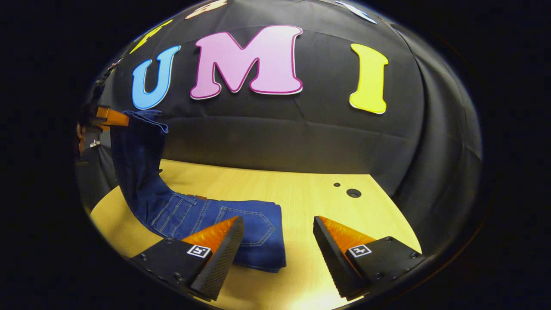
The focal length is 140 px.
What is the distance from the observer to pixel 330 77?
339 mm

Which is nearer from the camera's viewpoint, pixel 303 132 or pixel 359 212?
pixel 359 212

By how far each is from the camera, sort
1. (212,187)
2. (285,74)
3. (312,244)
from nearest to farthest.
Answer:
(312,244) → (285,74) → (212,187)

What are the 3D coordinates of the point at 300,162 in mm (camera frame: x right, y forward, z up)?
(96, 543, -17)

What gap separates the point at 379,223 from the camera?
0.902ft

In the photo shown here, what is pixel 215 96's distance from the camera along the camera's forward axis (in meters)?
0.388

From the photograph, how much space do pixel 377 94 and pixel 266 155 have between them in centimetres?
49.8

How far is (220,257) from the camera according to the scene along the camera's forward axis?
0.065 m

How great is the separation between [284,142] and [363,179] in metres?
0.391

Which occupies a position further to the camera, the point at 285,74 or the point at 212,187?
the point at 212,187

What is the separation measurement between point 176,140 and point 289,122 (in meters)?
0.508

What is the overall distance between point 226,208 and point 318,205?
266mm

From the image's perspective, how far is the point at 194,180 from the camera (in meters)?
0.499

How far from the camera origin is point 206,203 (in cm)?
32.5

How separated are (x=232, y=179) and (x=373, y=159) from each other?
61.0cm

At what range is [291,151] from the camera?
1.679 ft

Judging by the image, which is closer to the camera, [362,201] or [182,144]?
[362,201]

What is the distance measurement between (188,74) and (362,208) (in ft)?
2.616

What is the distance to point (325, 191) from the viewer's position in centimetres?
45.1

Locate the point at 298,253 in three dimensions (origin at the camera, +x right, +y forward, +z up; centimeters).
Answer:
(4.8, 22.9, -23.4)

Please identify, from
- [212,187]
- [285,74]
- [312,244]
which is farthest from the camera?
[212,187]

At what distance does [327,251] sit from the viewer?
8.4cm

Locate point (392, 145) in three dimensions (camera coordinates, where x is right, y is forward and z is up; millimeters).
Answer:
(515, 453, 64)
